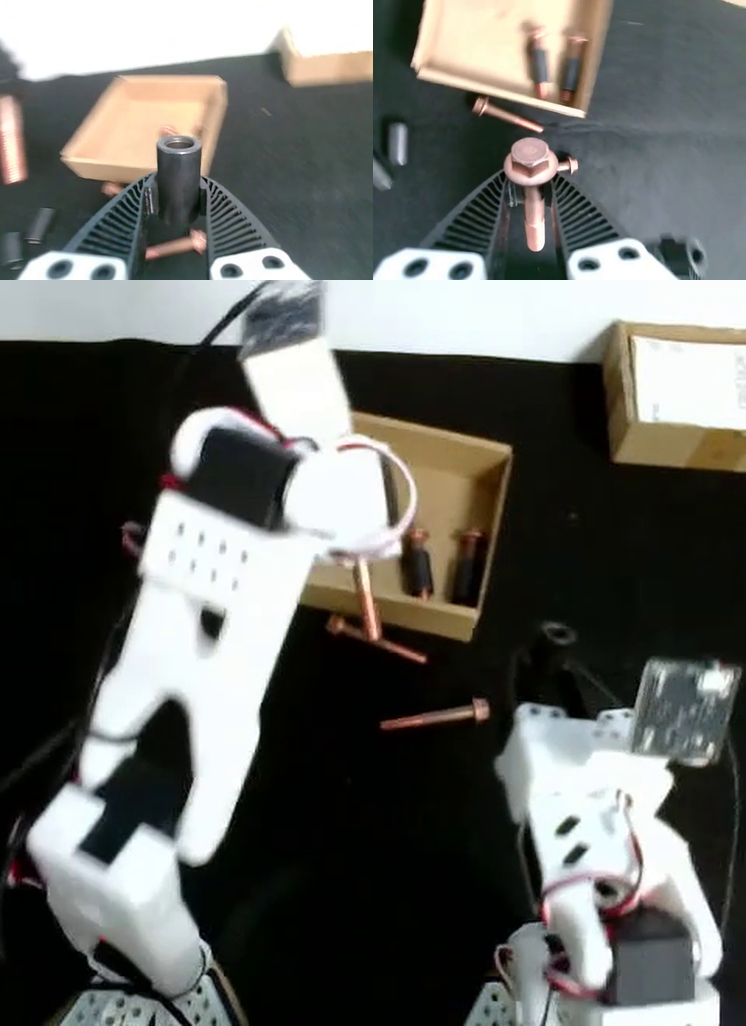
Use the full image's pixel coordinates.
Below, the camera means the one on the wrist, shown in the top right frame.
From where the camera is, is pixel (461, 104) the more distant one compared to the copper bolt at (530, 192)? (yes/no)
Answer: yes
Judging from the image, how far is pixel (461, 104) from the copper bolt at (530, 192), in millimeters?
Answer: 181 mm
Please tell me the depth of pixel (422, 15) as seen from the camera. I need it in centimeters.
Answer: 24.9 cm
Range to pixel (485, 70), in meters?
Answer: 0.253 m
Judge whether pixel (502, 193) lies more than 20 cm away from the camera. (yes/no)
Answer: no
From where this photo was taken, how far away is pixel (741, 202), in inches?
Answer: 15.0 in
